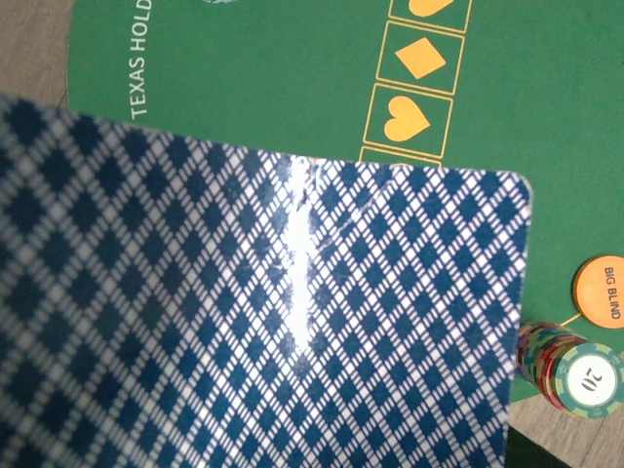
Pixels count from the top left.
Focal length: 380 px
Input: Which is closer to where the photo was taken from, the spot at (x=455, y=346) or the orange disc at pixel (x=602, y=292)? Use a full sentence.
Output: For the spot at (x=455, y=346) versus the orange disc at pixel (x=602, y=292), closer to the camera is the spot at (x=455, y=346).
Input: Next, the distance between the spot at (x=570, y=316) and the orange disc at pixel (x=602, y=292). I need it in inches. Use a full sentence.
Output: The straight-line distance between the spot at (x=570, y=316) and the orange disc at pixel (x=602, y=292) is 1.0 inches.
Input: Measure how far the spot at (x=305, y=131) and the spot at (x=180, y=115) are from each other. I need it in inches. Use a full sentence.
Output: The spot at (x=305, y=131) and the spot at (x=180, y=115) sit about 3.4 inches from each other.
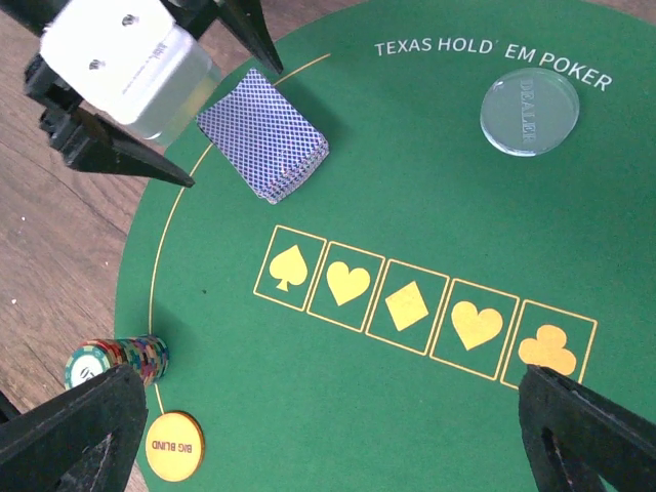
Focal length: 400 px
Input: Which is closer to where the photo was taken from, the spot at (x=606, y=259) or the orange big-blind disc at pixel (x=172, y=446)? Use a full sentence.
Output: For the spot at (x=606, y=259) versus the orange big-blind disc at pixel (x=172, y=446), closer to the camera is the spot at (x=606, y=259).
Input: Next, the distance between the orange big-blind disc at pixel (x=172, y=446) and the deck at pixel (x=264, y=147). I need it in inches. Use a full sentence.
Output: The straight-line distance between the orange big-blind disc at pixel (x=172, y=446) and the deck at pixel (x=264, y=147) is 9.2 inches.
Input: Measure how far the spot at (x=321, y=241) and the spot at (x=181, y=59) are from each other. I need it in inches. Use a full sentence.
Output: The spot at (x=321, y=241) and the spot at (x=181, y=59) sit about 6.8 inches from each other.
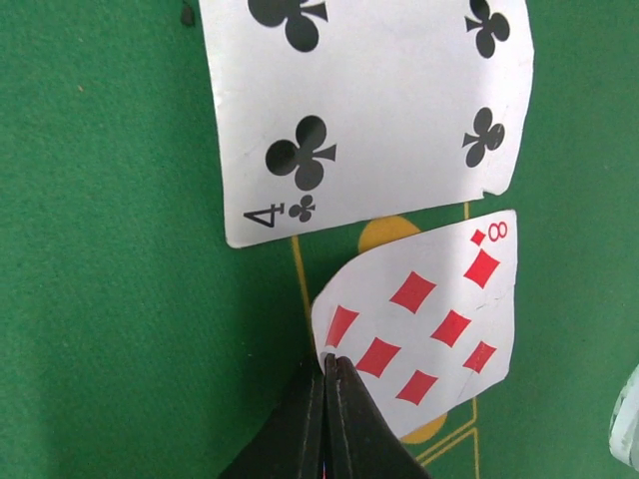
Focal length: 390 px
Input: Next, the distance between the spot at (x=218, y=20) and the green mat at pixel (x=110, y=249). I need it in inches. Use a full sentence.
Output: The straight-line distance between the spot at (x=218, y=20) and the green mat at pixel (x=110, y=249) is 1.8 inches.
Input: Measure how far the spot at (x=319, y=123) and the spot at (x=544, y=188) are from each other. I need it in inches. Use a full sentence.
Output: The spot at (x=319, y=123) and the spot at (x=544, y=188) sit about 3.5 inches from each other.
